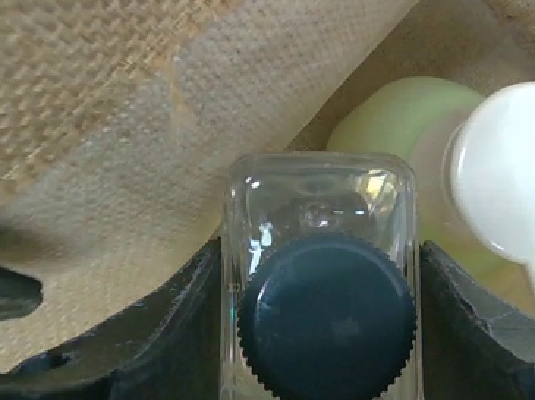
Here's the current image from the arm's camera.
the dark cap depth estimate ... 11.6 cm
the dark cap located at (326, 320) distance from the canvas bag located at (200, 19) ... 6.2 cm
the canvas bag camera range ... 9.5 cm
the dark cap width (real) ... 3.6 cm
